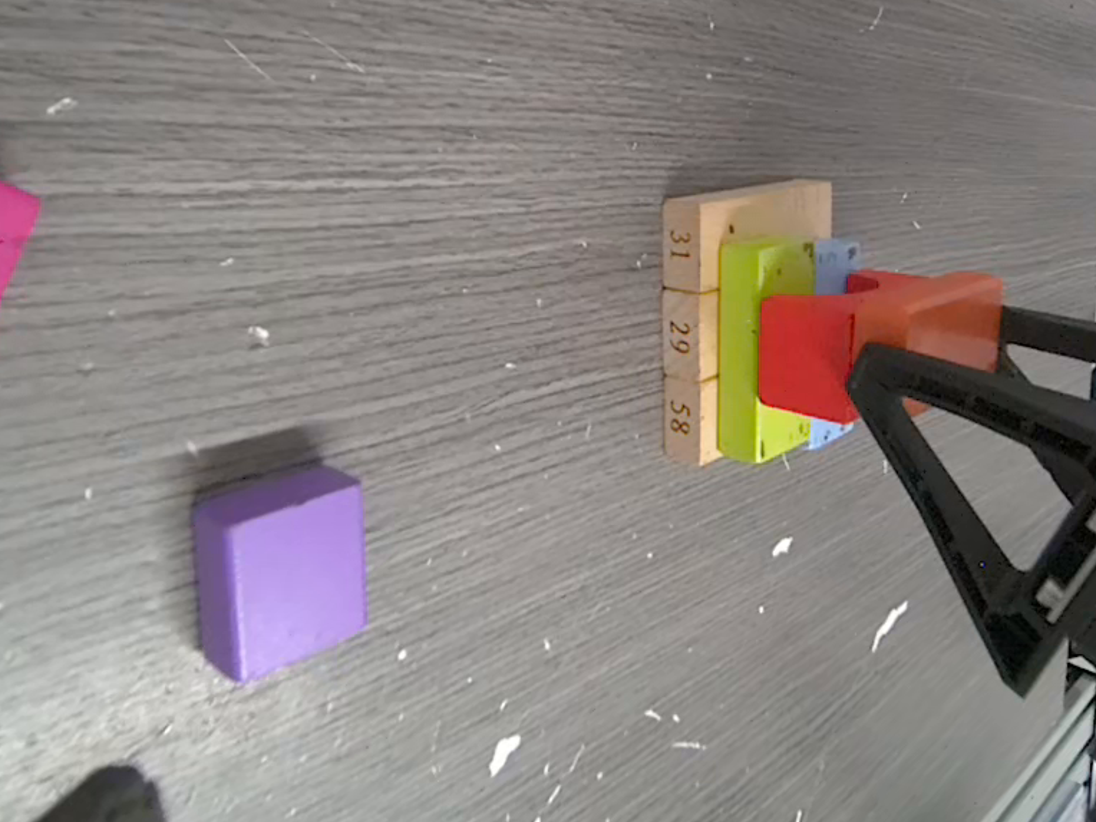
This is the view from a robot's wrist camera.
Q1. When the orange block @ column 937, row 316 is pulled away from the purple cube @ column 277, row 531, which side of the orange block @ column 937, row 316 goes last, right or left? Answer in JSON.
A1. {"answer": "left"}

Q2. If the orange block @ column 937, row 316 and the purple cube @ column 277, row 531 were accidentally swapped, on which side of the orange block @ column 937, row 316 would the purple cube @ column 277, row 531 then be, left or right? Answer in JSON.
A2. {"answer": "right"}

